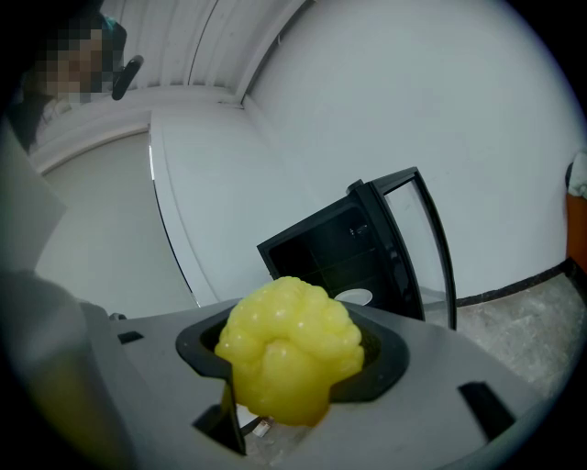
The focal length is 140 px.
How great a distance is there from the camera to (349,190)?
0.308m

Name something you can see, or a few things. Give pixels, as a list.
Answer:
- corn [289,360]
- fridge [336,247]

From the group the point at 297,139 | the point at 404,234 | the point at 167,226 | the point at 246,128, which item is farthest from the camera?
the point at 246,128

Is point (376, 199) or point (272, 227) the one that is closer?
point (376, 199)

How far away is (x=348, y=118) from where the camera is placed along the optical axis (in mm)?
731

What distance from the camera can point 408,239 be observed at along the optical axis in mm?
320

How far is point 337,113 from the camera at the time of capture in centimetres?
75.3

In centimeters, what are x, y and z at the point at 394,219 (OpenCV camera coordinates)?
(22.1, -2.8, 26.4)

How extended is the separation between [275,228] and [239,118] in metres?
1.259

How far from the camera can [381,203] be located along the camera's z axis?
0.861 feet

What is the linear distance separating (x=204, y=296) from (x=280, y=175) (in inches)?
42.49

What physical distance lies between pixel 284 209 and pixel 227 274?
636 mm

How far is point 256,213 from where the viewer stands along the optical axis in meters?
0.944

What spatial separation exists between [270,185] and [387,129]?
2.995 ft

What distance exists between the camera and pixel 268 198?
104.0cm

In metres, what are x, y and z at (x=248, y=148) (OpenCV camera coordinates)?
(-0.409, -0.753, 1.092)

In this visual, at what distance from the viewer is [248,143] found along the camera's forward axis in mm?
1108

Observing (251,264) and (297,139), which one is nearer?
(251,264)
